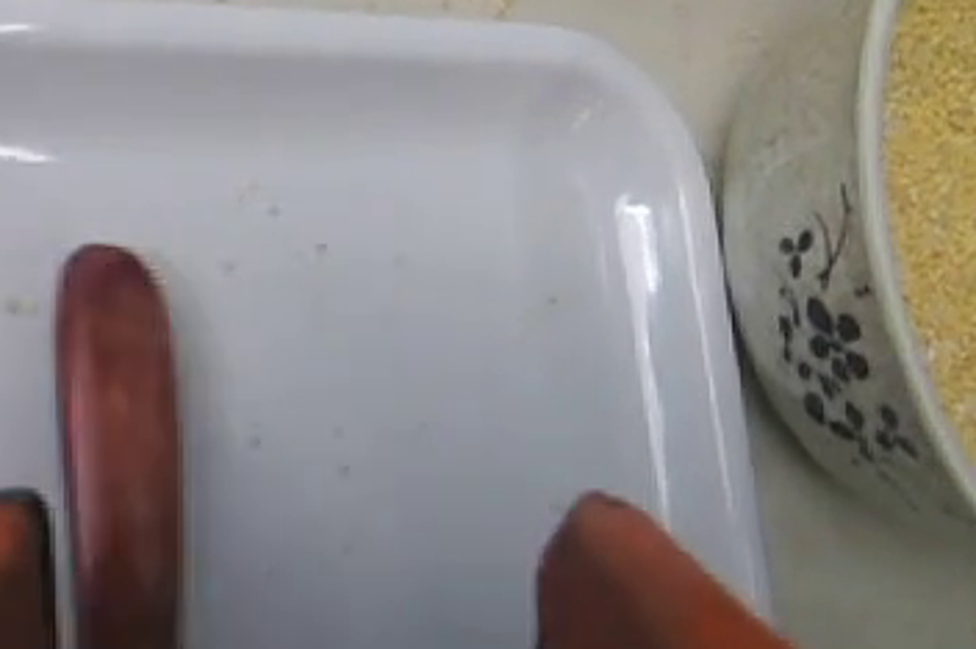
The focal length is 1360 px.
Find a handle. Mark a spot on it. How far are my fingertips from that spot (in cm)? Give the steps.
Where the fingertips would meet: at (319, 590), depth ≈ 12.0 cm
Handle: at (117, 542), depth ≈ 16.4 cm
Forward = object depth − fingertip depth = 16.4 − 12.0 = 4.4 cm
Right of the fingertips ≈ -2.4 cm
Down from the fingertips ≈ 0.6 cm
Distance = √(forward² + right² + down²) = √(4.4² + (-2.4)² + 0.6²) = 5.0 cm
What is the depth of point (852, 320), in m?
0.197
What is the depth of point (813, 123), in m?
0.203
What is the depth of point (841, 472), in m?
0.226
